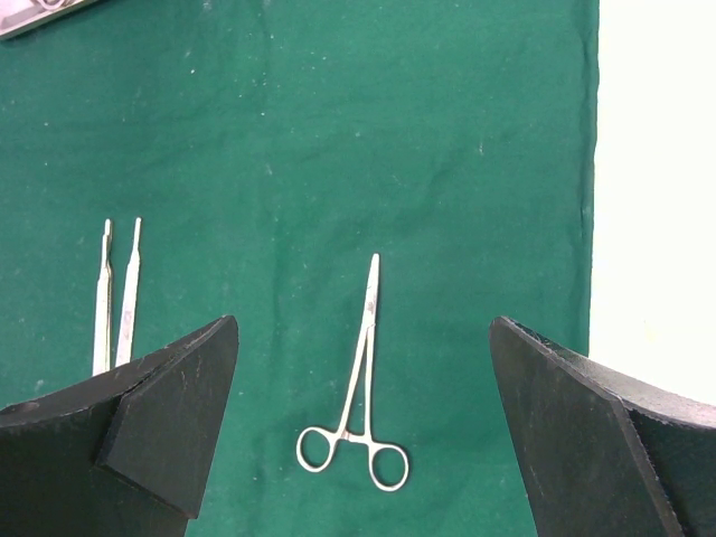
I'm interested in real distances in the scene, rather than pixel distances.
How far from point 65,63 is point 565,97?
33.4 centimetres

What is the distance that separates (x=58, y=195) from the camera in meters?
0.316

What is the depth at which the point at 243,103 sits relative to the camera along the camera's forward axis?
277 millimetres

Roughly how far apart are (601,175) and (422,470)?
19.4cm

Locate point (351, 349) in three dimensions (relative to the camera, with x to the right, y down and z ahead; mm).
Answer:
(-9, 45, 267)

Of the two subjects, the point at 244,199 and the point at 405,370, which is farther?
the point at 244,199

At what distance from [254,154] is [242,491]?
0.219 metres

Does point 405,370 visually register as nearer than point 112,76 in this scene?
Yes

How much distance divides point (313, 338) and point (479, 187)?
133 millimetres

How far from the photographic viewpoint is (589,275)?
23.2 centimetres

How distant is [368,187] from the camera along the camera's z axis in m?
0.260

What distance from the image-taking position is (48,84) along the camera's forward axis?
0.314 meters

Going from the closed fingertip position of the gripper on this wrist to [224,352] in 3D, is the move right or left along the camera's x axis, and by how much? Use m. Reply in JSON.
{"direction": "left", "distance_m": 0.043}

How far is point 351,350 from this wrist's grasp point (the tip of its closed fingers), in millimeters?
121

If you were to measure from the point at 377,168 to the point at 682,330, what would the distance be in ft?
0.605

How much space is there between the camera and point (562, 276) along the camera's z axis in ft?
0.772

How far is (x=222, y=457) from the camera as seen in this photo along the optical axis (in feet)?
0.956

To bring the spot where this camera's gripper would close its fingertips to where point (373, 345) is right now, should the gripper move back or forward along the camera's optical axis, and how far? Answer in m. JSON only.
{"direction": "forward", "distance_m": 0.114}

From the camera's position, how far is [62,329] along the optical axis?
1.054 feet

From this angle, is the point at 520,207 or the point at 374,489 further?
the point at 374,489

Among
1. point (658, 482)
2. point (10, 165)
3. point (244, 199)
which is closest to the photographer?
point (658, 482)

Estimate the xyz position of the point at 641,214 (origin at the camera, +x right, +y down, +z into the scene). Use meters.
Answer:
(0.142, -0.032, 0.226)

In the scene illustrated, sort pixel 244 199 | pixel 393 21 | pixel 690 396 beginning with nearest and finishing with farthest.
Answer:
pixel 690 396 < pixel 393 21 < pixel 244 199

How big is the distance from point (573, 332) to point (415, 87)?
6.36 inches

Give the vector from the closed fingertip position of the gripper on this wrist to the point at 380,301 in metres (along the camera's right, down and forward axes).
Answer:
(0.010, -0.002, 0.112)

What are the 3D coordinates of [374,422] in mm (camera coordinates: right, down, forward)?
(4, 89, 266)

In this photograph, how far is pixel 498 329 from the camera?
142 mm
